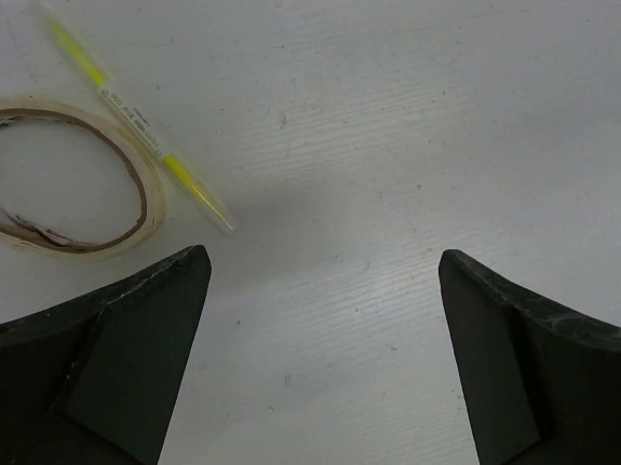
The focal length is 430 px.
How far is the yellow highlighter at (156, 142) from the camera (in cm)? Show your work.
Actual span ≈ 15.1 cm
Opposite edges: (41, 14), (235, 230)
Span in the image = sqrt((235 - 41)^2 + (230 - 14)^2) = 290 px
Depth = focal length * actual span / span in the image = 430 * 15.1 / 290 = 22.4 cm
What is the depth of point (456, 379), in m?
0.266
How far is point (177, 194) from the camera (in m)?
0.233
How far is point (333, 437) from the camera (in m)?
0.255
